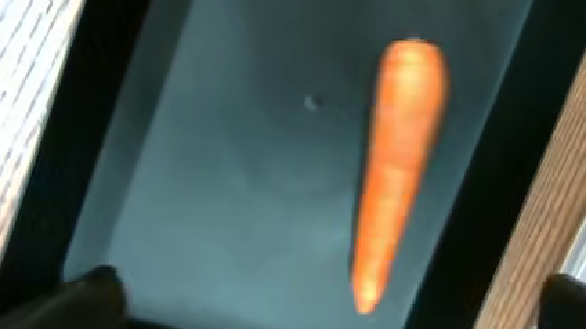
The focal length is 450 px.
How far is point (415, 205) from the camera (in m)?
0.223
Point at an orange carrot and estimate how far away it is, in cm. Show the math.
Position in the image: (397, 166)
Endpoints: (379, 303), (419, 39)
Span in pixels = √((419 - 379)² + (303 - 39)²) = 267 px
True span ≈ 13.1 cm
Distance from the camera = focal length × true span / span in pixels = 450 × 13.1 / 267 = 22.1 cm
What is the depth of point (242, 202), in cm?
21.0
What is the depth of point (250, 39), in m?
0.201
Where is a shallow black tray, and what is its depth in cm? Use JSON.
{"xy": [235, 91], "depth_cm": 20.3}
